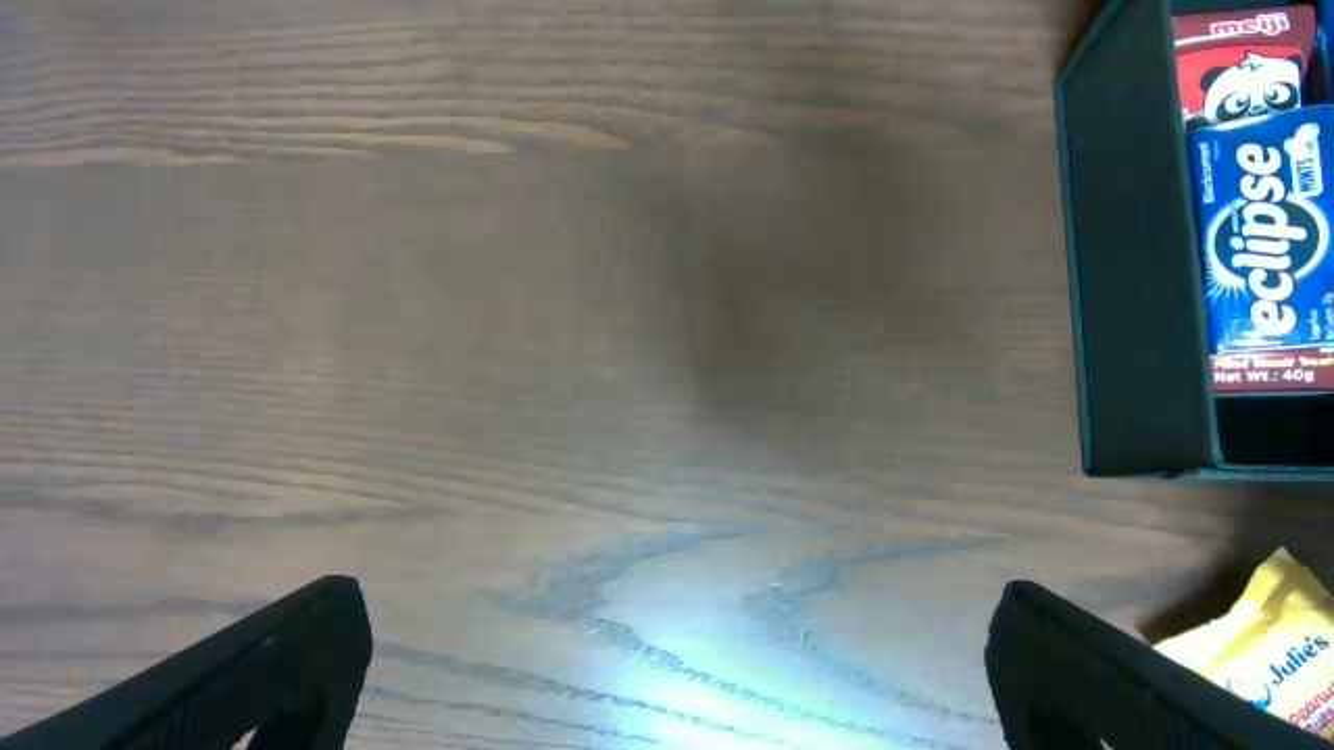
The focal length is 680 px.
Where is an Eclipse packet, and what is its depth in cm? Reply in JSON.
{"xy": [1262, 157], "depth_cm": 21.5}
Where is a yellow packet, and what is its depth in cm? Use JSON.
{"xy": [1262, 653], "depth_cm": 24.7}
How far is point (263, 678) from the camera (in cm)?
7.4
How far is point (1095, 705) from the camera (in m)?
0.07
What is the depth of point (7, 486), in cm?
35.4
